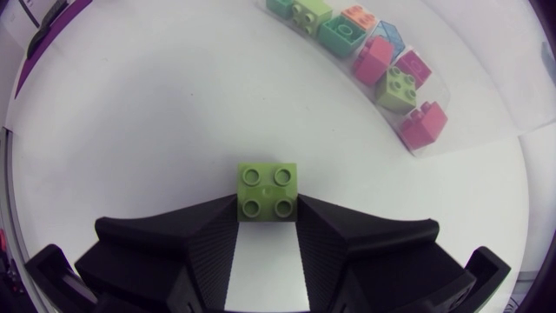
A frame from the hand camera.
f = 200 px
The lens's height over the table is 12.7 centimeters.
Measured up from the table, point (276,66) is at 0.0 centimeters.
